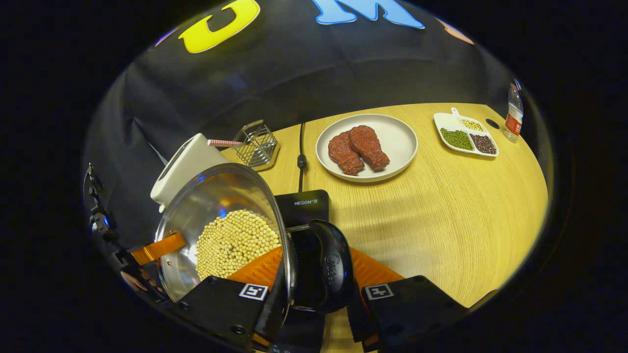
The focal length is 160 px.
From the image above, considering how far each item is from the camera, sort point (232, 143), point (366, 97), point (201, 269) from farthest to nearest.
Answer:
point (366, 97), point (232, 143), point (201, 269)

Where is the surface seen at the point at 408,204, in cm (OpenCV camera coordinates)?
(14.5, 4.2, 21.1)

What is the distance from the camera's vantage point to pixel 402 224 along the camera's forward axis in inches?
7.75

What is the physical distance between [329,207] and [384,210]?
0.091m

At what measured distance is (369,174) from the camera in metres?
0.270

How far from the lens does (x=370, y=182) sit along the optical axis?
0.250 m

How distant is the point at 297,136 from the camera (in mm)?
435

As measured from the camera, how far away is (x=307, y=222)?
18.6 centimetres

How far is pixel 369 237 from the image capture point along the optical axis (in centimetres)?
20.5

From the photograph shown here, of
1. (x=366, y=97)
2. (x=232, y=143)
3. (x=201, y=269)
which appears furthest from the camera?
(x=366, y=97)

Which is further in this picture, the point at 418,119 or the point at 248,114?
the point at 248,114

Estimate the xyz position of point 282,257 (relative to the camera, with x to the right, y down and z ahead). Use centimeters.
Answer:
(-2.4, 6.5, 10.2)

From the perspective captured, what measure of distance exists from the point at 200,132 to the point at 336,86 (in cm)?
54.3

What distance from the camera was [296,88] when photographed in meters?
0.388

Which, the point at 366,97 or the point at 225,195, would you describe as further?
the point at 366,97

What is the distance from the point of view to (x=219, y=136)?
516 millimetres

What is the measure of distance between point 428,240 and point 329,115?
457mm

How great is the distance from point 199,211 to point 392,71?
23.82 inches

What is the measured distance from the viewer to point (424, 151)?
10.25 inches

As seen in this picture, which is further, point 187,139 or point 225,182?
point 187,139

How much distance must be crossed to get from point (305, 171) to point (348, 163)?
0.317 feet

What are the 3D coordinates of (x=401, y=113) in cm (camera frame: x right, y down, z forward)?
(24.2, -21.4, 36.2)

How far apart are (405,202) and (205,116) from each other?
666 millimetres
